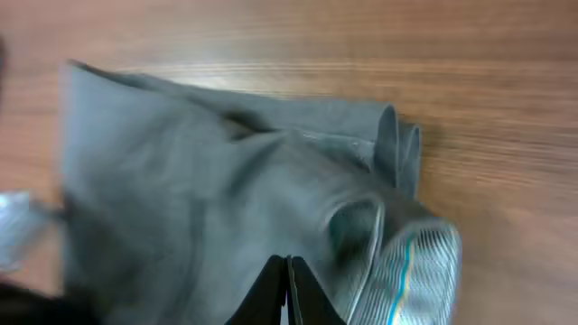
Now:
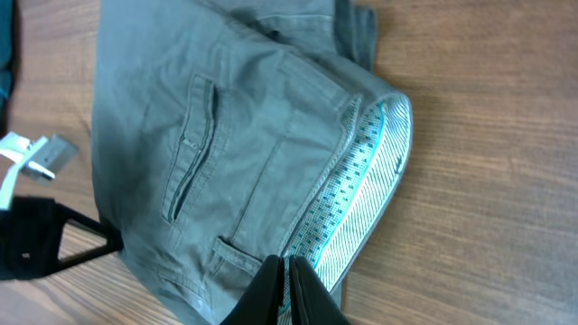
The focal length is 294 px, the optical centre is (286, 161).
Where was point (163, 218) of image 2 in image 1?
out of view
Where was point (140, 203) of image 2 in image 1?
out of view
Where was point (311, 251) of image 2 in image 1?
out of view
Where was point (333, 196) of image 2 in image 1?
out of view
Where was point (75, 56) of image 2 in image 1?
[48, 140]
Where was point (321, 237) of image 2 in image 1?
out of view
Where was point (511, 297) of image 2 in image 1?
out of view
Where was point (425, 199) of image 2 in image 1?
out of view
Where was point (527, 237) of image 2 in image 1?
out of view
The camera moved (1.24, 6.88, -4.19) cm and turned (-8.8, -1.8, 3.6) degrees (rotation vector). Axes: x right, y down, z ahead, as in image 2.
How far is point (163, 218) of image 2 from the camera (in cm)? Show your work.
Match in image 1: out of view, so can't triangulate
Depth by eye ≈ 26.4 cm
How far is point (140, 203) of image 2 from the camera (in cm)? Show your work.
Match in image 1: out of view, so can't triangulate
Depth by eye ≈ 27.8 cm
